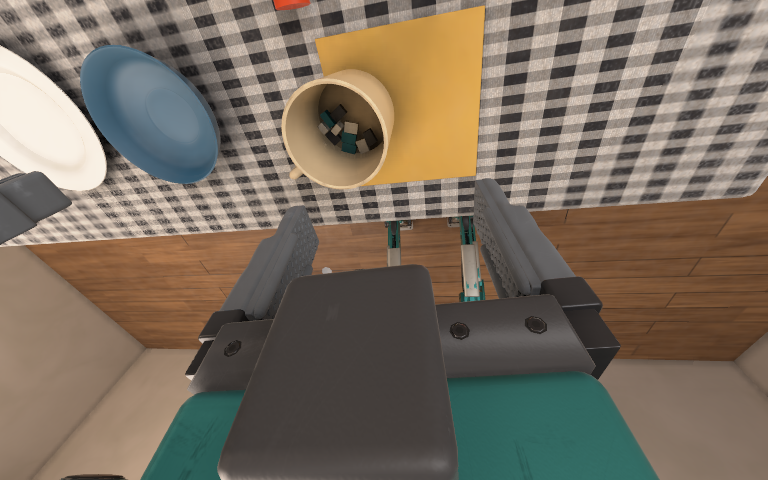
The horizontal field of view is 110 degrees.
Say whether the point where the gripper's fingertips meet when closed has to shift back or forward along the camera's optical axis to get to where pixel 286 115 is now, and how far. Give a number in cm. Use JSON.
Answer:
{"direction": "forward", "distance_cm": 10.8}

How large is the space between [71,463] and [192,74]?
111.93 inches

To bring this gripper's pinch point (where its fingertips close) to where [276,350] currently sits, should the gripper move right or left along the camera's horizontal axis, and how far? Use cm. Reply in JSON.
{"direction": "left", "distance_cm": 2.2}

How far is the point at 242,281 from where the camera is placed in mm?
110

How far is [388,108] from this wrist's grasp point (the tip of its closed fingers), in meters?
0.20

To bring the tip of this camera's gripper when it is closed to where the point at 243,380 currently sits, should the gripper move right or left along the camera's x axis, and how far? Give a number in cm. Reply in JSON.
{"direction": "left", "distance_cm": 3.8}

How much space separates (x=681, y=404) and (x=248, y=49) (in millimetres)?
2509

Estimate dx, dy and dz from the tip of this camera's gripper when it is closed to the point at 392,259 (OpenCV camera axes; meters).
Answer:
(0.020, 0.070, 0.599)

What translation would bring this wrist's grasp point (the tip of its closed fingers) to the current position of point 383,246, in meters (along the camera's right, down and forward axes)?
(-0.006, 0.050, 1.266)

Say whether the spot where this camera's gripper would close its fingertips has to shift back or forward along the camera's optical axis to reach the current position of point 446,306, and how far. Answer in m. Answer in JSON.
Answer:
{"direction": "back", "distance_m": 0.085}

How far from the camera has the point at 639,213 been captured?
1.16 m

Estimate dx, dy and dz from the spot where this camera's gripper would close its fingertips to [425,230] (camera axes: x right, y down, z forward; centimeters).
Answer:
(20.2, -3.1, 117.5)

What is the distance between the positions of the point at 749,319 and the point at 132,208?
2661 mm

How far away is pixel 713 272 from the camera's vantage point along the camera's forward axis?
1.29 m

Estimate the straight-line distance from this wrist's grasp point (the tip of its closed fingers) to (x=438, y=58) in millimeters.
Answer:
255

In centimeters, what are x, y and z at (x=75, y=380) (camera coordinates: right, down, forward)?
(-224.5, 102.2, 195.9)

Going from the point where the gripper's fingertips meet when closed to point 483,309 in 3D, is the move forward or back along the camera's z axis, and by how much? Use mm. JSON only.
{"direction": "back", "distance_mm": 88}

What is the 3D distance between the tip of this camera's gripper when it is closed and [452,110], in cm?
25.2

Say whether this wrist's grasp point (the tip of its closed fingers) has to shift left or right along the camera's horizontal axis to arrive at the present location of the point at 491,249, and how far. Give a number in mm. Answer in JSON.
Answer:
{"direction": "right", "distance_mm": 46}

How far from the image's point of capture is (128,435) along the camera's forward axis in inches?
73.12
